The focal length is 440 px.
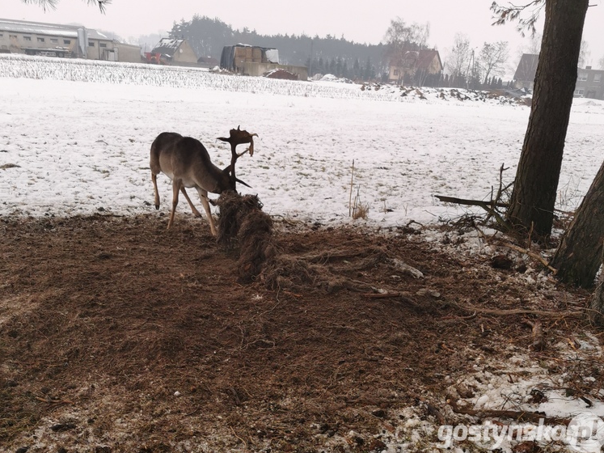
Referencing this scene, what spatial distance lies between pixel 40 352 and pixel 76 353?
248 mm

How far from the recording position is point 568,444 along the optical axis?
2.30m

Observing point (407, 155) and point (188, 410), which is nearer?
point (188, 410)

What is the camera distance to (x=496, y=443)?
2.39 metres

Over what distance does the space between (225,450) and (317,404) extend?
616 millimetres

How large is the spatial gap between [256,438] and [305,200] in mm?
4828

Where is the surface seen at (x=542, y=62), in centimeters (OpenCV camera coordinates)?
(265, -180, 484)

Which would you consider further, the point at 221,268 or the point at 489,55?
the point at 489,55

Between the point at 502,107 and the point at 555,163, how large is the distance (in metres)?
27.7

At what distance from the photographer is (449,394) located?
9.17 feet

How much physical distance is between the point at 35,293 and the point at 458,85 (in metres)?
68.9

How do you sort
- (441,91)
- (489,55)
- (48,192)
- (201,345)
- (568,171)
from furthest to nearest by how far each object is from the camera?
(489,55)
(441,91)
(568,171)
(48,192)
(201,345)

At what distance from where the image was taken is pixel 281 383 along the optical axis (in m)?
2.88

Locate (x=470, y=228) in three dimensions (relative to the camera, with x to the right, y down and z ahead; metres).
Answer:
(2.13, 0.03, 5.58)

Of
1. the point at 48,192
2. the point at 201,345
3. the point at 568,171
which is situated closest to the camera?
the point at 201,345

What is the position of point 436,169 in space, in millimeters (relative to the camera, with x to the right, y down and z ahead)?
(2808, -1194, 9185)

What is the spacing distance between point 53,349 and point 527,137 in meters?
5.17

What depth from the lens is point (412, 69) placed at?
68369 millimetres

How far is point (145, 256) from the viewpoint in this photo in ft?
15.5

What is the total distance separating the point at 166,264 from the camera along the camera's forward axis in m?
4.53

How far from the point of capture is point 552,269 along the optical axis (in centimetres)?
419

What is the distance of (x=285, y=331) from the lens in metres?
3.45

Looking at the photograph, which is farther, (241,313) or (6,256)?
(6,256)
